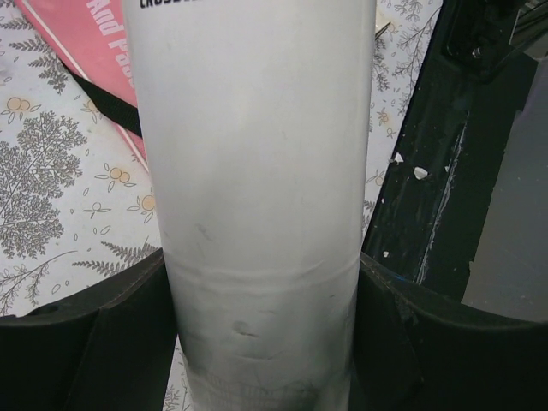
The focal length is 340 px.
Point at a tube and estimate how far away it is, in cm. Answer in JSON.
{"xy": [253, 89], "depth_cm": 6.7}
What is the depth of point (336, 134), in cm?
7.6
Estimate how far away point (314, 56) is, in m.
0.067
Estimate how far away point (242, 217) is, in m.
0.078
